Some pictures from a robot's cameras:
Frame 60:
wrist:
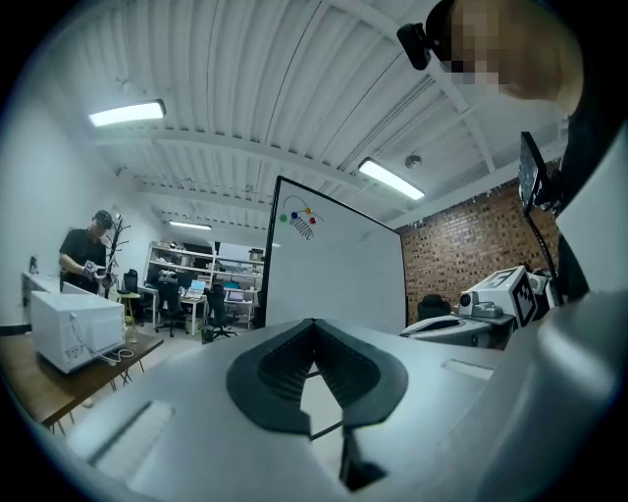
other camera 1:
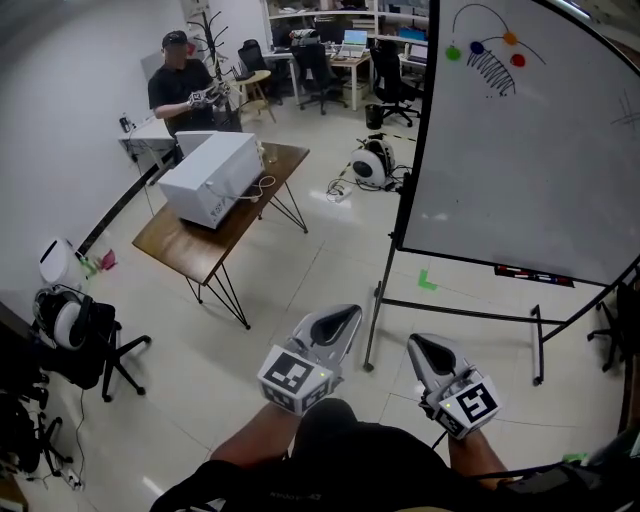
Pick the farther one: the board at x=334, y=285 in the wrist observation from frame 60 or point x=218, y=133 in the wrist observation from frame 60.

point x=218, y=133 in the wrist observation from frame 60

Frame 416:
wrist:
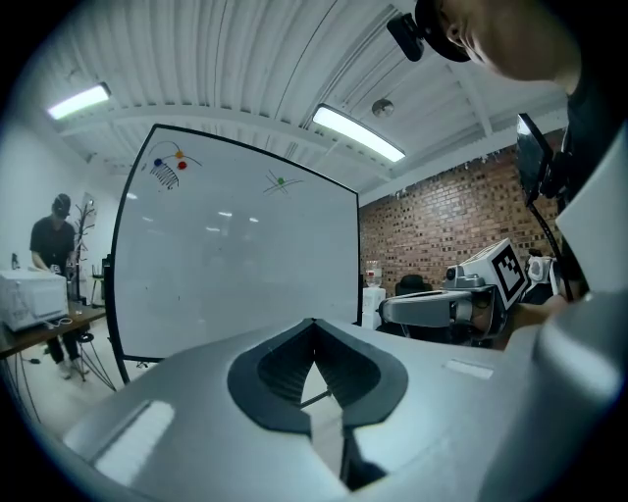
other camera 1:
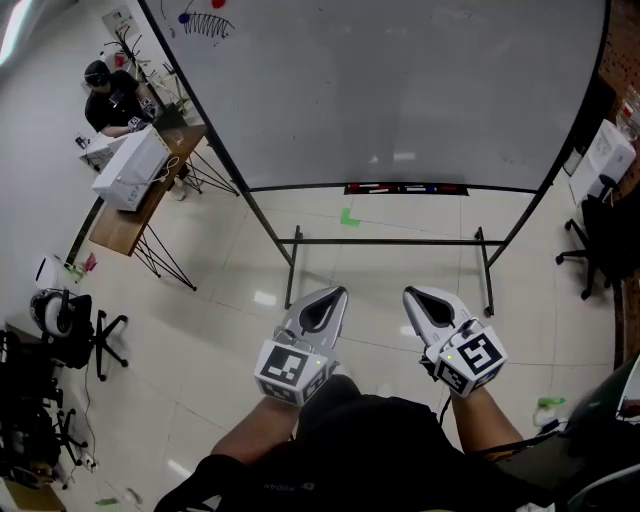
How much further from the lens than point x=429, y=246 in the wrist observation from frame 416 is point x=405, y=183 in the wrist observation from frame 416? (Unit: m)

0.35 m

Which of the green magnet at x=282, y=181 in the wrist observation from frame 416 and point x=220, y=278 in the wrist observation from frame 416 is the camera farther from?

the green magnet at x=282, y=181 in the wrist observation from frame 416

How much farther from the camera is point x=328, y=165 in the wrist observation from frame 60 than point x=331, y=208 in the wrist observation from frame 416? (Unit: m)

1.17 m

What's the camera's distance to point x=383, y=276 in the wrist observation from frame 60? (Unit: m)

0.97 m

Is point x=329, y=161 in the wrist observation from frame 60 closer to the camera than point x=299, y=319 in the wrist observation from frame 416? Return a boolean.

false

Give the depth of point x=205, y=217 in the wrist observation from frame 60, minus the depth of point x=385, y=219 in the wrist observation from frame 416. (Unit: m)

1.13 m

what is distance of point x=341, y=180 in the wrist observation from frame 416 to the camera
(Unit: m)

2.82 m

